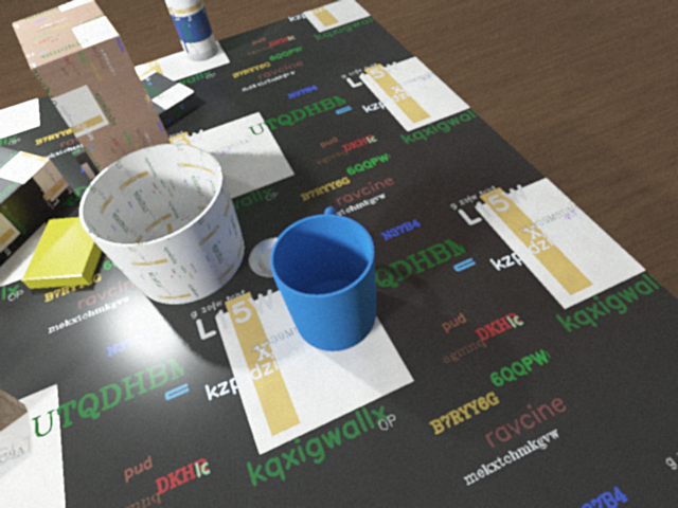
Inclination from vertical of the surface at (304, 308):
1°
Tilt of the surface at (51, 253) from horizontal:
0°
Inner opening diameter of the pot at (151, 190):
0.143 metres
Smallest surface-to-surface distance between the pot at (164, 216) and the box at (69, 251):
0.048 metres
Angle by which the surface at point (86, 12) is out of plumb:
90°
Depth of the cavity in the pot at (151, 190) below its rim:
0.108 metres
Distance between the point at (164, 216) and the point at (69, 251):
0.118 metres
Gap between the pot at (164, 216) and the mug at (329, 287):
0.081 metres
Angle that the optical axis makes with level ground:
52°
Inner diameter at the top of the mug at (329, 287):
0.088 metres
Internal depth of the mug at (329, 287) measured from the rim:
0.100 metres
